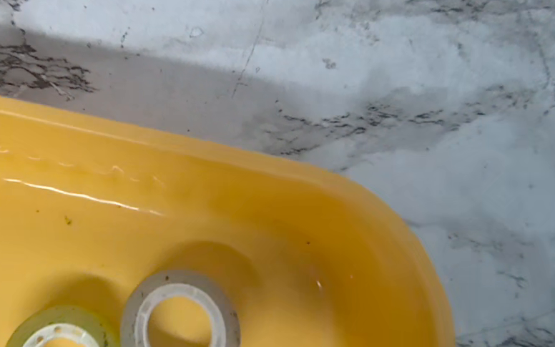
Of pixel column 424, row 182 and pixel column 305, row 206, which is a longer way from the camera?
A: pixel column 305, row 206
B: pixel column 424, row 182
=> B
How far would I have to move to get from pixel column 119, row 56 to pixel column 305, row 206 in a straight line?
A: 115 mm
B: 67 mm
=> A
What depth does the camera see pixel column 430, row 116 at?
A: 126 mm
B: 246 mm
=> B
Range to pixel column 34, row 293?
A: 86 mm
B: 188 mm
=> B
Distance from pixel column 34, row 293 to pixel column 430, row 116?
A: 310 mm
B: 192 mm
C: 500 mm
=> B
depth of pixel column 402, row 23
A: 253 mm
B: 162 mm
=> A
